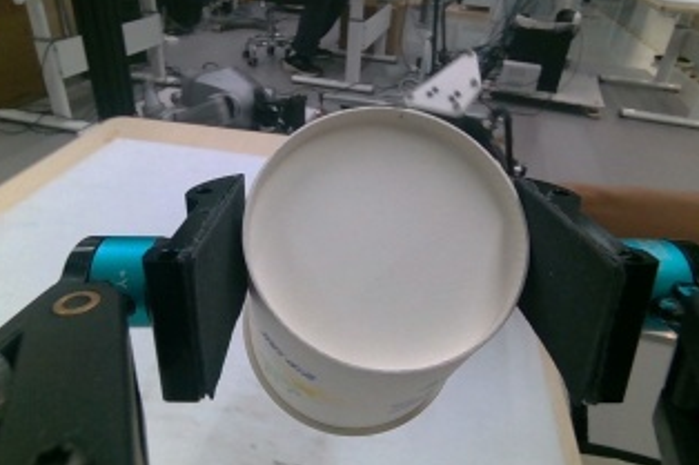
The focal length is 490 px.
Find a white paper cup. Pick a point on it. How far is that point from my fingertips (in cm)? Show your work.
Where the fingertips would meet: at (375, 238), depth: about 11.4 cm
White paper cup: at (384, 228), depth: about 9.2 cm
Forward = object depth - fingertip depth = 9.2 - 11.4 = -2.2 cm
Right of the fingertips: about 0.0 cm
Down from the fingertips: about -0.3 cm
Distance = sqrt(forward^2 + right^2 + down^2) = sqrt((-2.2)^2 + 0.0^2 + (-0.3)^2) = 2.2 cm
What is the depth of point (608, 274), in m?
0.070
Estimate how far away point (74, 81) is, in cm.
233.4
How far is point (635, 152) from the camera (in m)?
2.239
